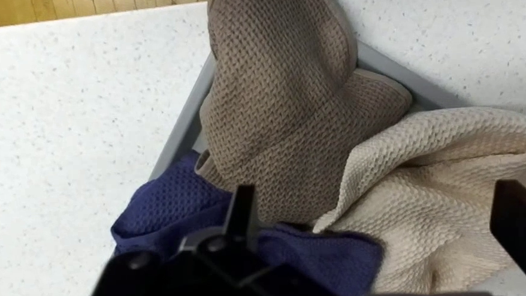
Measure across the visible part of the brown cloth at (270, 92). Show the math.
Actual span ≈ 17.0 cm
Edge pixels: (206, 178), (337, 4)
Span in pixels = √((337 − 206)² + (178 − 4)²) = 218 px
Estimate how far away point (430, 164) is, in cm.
36.0
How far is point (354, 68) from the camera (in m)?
0.353
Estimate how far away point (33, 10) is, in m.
1.247
